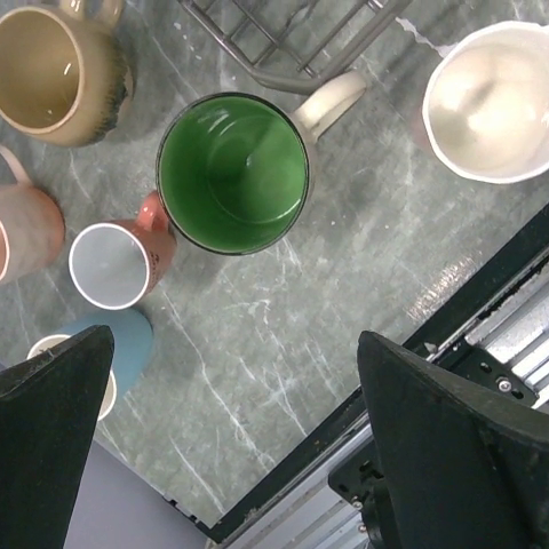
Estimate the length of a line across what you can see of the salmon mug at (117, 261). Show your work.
True size ≈ 9.0 cm
Opposite edges: (76, 284), (170, 233)
Size in pixels = √((170 − 76)² + (284 − 233)²) = 107 px
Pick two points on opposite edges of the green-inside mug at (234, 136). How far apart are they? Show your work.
True size ≈ 9.2 cm
Opposite edges: (184, 110), (314, 178)
Size in pixels = √((314 − 184)² + (178 − 110)²) = 147 px
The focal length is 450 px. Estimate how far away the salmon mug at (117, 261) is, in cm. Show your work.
Distance = focal length × true size ÷ size in pixels = 450 × 9.0 ÷ 107 = 37.9 cm
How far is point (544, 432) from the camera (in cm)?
7.2
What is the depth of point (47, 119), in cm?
36.0
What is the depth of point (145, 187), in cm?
41.5
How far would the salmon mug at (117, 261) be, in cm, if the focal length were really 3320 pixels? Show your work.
Distance = focal length × true size ÷ size in pixels = 3320 × 9.0 ÷ 107 = 279.3 cm
